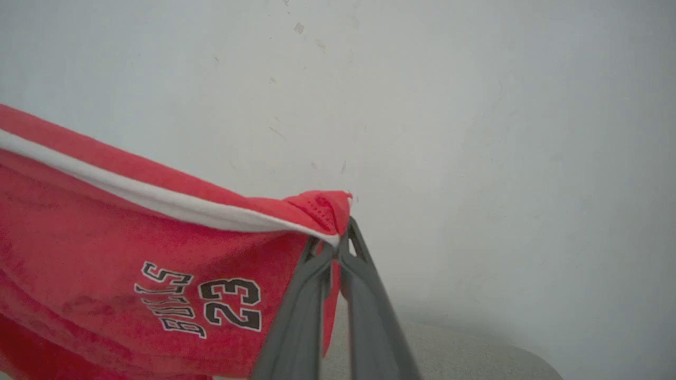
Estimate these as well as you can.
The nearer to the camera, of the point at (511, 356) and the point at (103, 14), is the point at (511, 356).
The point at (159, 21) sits 52.1 centimeters from the camera.
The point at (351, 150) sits 51.8 centimeters from the camera.
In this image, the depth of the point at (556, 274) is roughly 49.8 centimeters.
